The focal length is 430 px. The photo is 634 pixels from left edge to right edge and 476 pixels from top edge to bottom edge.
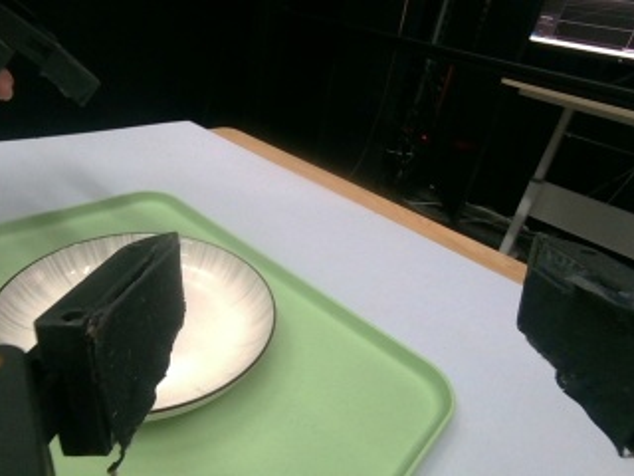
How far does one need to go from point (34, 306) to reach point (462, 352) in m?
0.33

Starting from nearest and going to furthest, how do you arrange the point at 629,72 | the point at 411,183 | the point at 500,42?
the point at 629,72, the point at 500,42, the point at 411,183

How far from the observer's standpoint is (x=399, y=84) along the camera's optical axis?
1732 mm

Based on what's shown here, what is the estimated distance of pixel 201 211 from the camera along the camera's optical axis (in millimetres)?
485

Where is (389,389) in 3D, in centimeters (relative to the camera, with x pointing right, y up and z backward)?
(5.1, -10.7, -30.5)

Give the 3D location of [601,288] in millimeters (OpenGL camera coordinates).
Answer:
(52, -9, -79)

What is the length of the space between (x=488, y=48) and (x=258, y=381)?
1.97m

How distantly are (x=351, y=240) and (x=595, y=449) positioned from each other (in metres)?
0.28

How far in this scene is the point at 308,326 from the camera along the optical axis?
0.35 meters

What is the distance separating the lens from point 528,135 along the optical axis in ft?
6.06

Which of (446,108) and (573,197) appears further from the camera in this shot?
(446,108)

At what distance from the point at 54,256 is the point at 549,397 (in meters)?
0.39

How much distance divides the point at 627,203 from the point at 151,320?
2091mm

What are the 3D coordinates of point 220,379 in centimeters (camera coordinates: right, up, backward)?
(-6.1, -8.9, -27.0)

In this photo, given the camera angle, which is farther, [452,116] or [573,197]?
[452,116]

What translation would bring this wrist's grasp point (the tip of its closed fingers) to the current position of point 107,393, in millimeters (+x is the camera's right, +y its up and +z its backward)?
(-37, -17, 50)

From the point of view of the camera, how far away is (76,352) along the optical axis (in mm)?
60

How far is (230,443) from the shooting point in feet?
0.82

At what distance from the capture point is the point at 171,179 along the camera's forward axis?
542 mm

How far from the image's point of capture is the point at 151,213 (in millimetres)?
455

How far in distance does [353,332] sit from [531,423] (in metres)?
0.14

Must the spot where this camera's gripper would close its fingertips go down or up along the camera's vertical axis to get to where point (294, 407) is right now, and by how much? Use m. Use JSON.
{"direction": "down", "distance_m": 0.104}

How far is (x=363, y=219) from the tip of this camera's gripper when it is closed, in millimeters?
437

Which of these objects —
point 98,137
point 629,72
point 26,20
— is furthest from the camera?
point 629,72

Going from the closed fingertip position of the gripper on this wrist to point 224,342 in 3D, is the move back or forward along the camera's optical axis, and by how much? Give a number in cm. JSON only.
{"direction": "forward", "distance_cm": 18.9}

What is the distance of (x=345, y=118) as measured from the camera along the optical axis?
73.74 inches

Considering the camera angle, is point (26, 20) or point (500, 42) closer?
point (26, 20)
